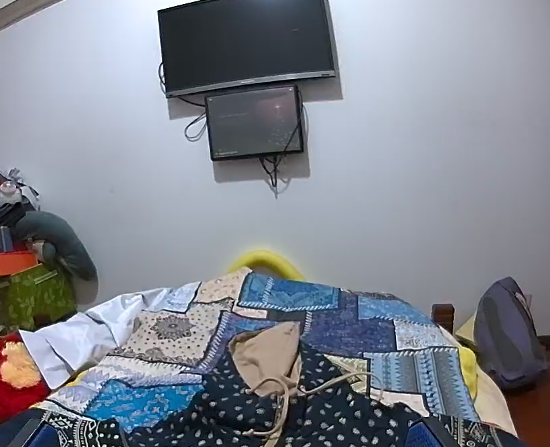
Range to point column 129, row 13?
70.6 inches
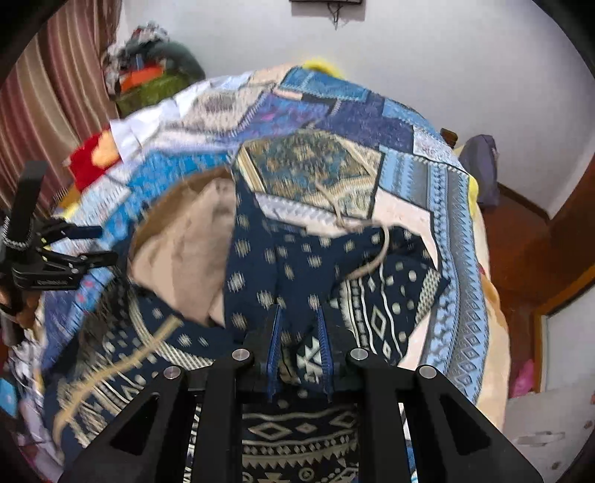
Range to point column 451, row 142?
25.4 inches
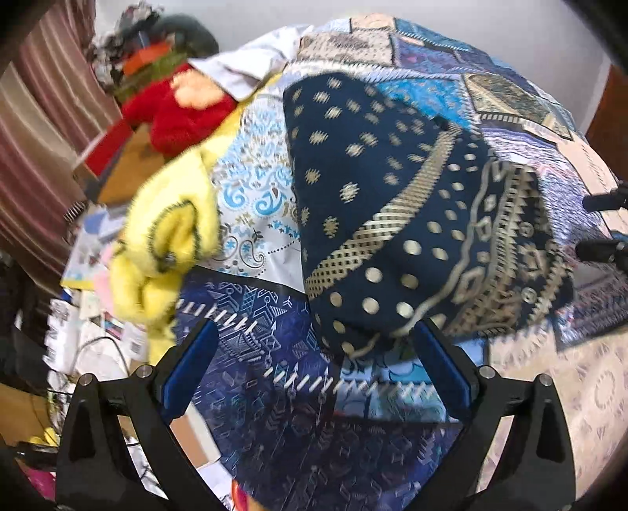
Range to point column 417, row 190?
5.9 inches
